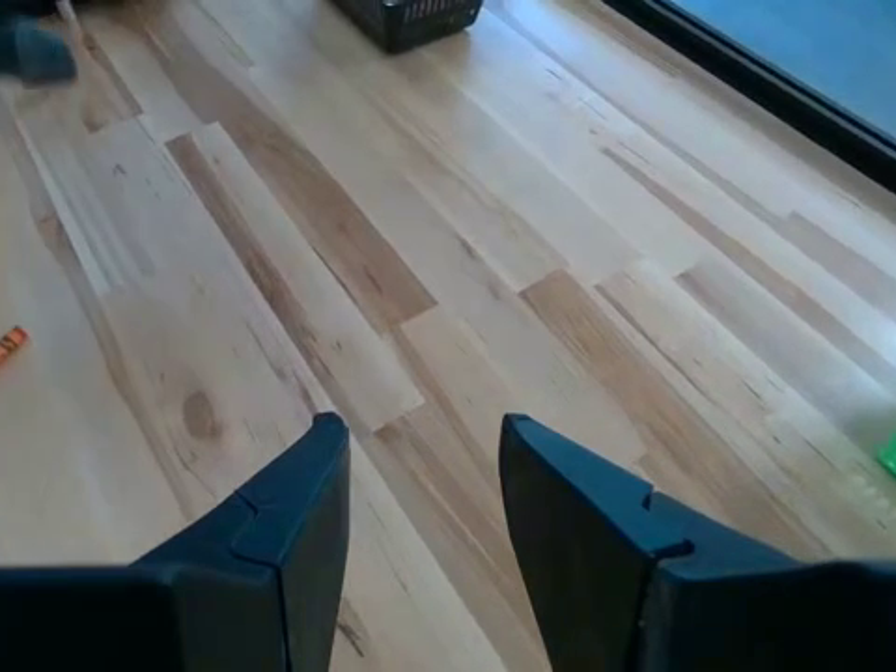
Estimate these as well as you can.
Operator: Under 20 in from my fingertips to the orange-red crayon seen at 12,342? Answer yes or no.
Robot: yes
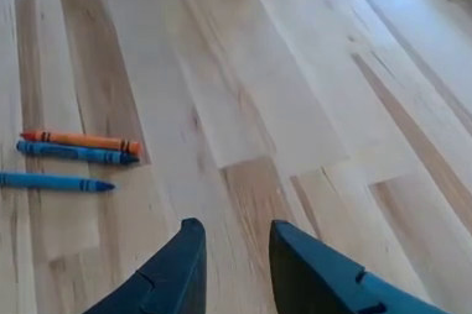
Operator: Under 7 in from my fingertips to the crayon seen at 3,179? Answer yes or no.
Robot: no
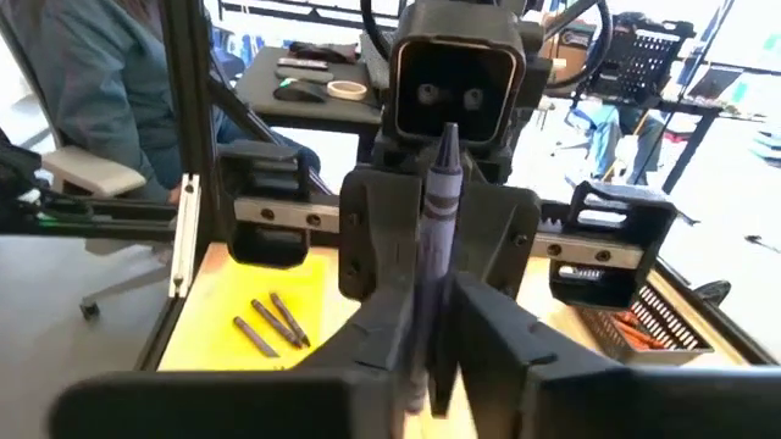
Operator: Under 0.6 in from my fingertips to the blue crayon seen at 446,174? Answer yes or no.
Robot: no
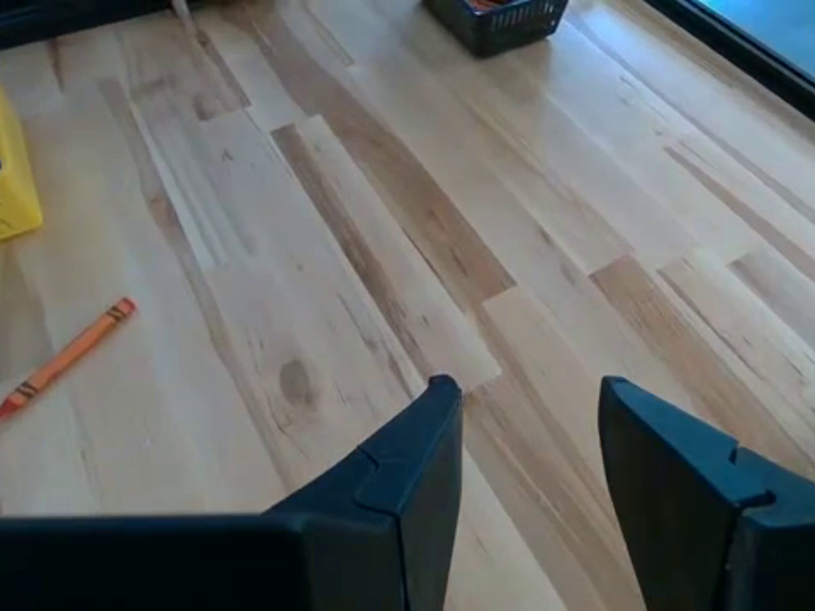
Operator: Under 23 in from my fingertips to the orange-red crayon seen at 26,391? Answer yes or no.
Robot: yes
